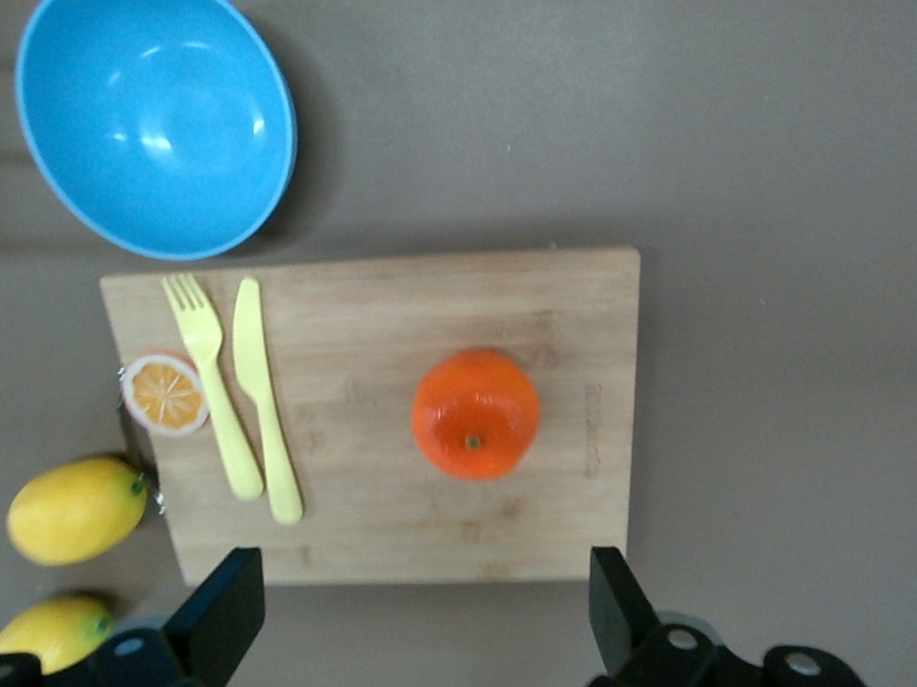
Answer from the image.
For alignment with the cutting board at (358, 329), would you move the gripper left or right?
left
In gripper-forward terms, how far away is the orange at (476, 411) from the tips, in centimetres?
14.0
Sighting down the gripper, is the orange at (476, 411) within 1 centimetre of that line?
no
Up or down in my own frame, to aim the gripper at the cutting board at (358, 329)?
up
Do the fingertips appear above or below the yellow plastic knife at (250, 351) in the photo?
below
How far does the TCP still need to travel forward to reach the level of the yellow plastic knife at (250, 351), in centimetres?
18.8
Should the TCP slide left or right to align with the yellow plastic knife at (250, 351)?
left
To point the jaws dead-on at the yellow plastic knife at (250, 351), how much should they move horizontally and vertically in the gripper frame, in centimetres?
left: 12.4; up: 4.5
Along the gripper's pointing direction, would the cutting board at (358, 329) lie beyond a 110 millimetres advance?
yes
